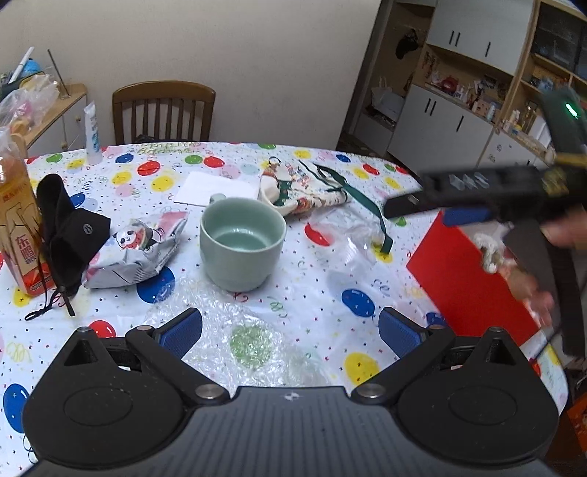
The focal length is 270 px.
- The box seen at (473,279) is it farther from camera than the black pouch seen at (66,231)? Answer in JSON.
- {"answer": true}
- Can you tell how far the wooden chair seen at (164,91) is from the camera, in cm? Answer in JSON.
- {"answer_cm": 92.1}
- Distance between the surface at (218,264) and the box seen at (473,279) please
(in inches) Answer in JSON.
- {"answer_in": 12.0}
